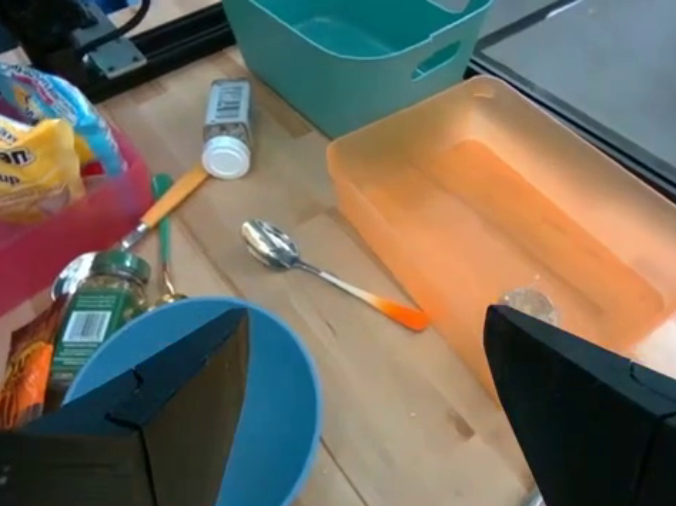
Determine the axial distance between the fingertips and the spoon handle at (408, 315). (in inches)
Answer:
8.9 in.
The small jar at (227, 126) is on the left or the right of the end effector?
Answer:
My answer: left.
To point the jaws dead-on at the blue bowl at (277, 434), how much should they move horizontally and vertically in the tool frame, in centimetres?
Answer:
It's 4.8 cm left and 15.9 cm down in the gripper's frame.
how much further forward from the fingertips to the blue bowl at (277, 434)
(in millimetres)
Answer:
Around 143 mm to go.
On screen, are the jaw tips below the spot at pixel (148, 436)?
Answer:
No.
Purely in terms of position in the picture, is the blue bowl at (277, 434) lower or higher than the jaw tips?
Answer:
The blue bowl at (277, 434) is lower in the picture.
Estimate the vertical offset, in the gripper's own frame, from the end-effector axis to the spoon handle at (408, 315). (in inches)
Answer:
Go 4.7 in down.
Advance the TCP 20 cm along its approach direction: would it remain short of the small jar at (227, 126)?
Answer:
yes
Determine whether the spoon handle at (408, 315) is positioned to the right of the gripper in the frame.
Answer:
yes
